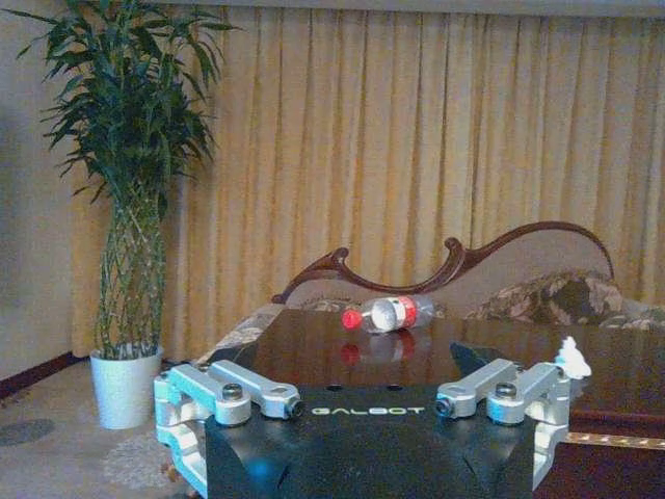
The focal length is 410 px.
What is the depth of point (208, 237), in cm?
262.8
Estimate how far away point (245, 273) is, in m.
2.661
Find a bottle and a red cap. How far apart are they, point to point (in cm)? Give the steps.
Bottle: at (387, 314), depth ≈ 75.8 cm
Red cap: at (351, 317), depth ≈ 70.3 cm
Offset in the image plane ≈ 6.8 cm
Depth offset = 75.8 - 70.3 = 5.5 cm
Straight-line distance = √(offset in the image plane² + depth offset²) = √(6.8² + 5.5²) = 8.7 cm
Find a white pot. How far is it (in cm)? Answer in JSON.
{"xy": [123, 382], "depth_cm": 190.8}
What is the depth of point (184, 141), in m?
2.168
